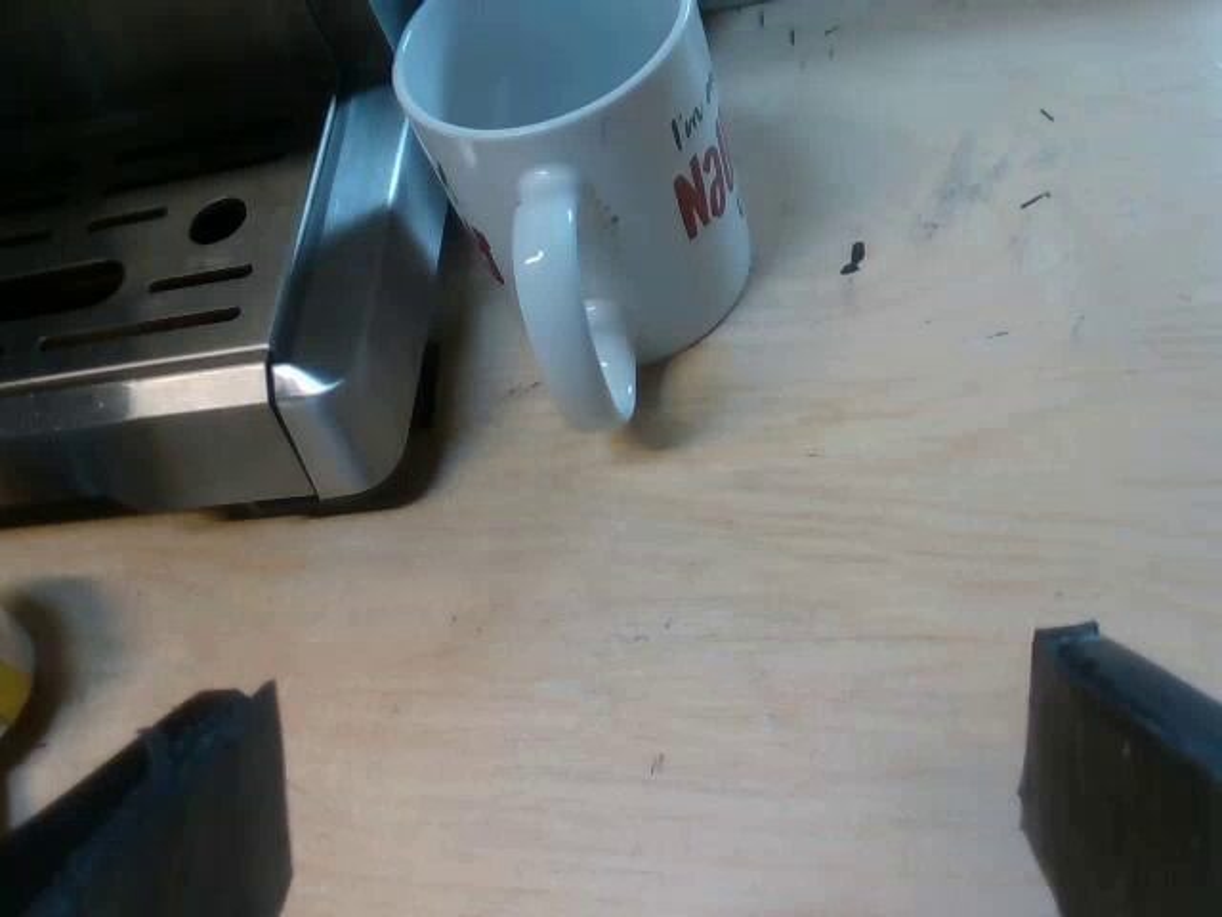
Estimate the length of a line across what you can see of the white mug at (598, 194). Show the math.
Physical size ≈ 7.6 cm
Endpoints: (466, 224), (733, 164)
Size in pixels = √((733 − 466)² + (224 − 164)²) = 274 px
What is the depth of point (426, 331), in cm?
36.2
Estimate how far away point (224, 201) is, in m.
0.36
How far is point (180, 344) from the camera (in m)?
0.33
